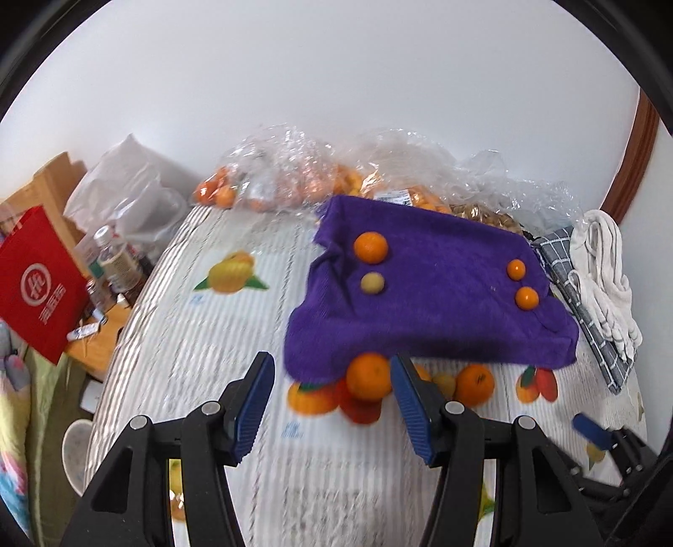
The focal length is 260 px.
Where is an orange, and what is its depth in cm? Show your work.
Position in the image: (368, 375)
Edge pixels: (366, 353), (369, 401)
Apparent size = √((369 - 366)² + (401 - 353)²) = 48 px
Actual size ≈ 4.0 cm
Distance from the camera = focal length · actual size / apparent size = 260 · 4.0 / 48 = 21.7 cm
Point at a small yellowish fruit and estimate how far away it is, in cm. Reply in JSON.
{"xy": [372, 283], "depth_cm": 26.8}
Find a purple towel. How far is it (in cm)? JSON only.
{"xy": [429, 290], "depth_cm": 29.1}
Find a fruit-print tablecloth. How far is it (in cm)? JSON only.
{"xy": [189, 358], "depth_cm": 21.7}
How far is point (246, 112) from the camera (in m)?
0.357
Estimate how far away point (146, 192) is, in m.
0.339
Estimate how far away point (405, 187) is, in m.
0.371
